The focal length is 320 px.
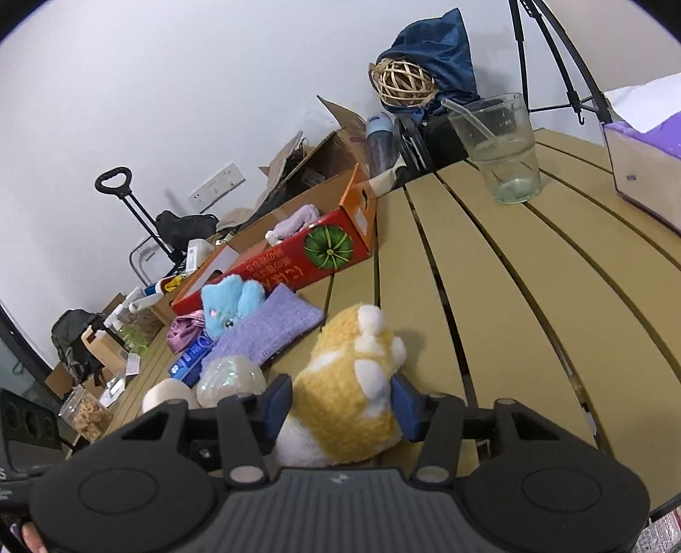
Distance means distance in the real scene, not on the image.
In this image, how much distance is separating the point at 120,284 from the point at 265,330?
60.99 inches

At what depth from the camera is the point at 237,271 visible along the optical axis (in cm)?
39.2

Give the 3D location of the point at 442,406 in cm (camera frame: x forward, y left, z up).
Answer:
(9.2, -3.1, -3.1)

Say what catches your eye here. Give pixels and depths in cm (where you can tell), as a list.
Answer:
- slatted table [510, 298]: 19.9 cm
- glass [502, 149]
- purple tissue box [647, 162]

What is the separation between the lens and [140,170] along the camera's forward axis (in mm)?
1054

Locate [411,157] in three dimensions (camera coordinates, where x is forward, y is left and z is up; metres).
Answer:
(0.492, -0.120, 0.258)

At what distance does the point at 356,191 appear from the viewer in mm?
412

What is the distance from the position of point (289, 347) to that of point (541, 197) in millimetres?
302

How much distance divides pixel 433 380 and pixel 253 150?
109.6 centimetres

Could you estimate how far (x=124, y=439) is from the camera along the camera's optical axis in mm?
61

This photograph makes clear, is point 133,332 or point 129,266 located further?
point 129,266

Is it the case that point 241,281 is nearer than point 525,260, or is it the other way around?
point 525,260

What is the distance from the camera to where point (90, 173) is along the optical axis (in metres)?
1.04

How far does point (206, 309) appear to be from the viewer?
0.36 meters

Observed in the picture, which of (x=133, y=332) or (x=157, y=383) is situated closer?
(x=157, y=383)

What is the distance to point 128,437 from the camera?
6.3cm

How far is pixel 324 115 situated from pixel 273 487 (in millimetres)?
1064

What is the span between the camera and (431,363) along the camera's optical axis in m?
0.20
